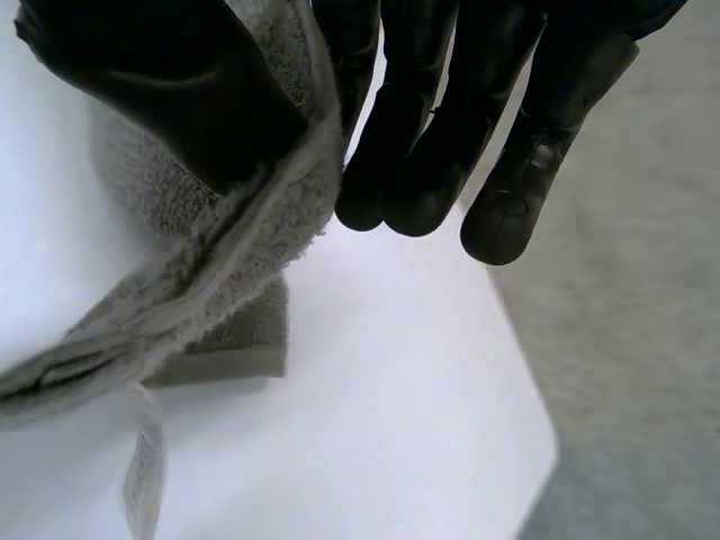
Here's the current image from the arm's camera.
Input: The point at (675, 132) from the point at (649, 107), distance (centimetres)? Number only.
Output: 4.3
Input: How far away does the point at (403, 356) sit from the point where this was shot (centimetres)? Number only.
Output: 53.3
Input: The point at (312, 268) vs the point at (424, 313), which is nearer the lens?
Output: point at (312, 268)
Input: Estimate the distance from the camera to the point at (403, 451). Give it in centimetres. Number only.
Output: 49.3
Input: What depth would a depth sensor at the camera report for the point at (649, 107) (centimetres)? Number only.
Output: 54.3
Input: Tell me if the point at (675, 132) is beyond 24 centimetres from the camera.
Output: yes
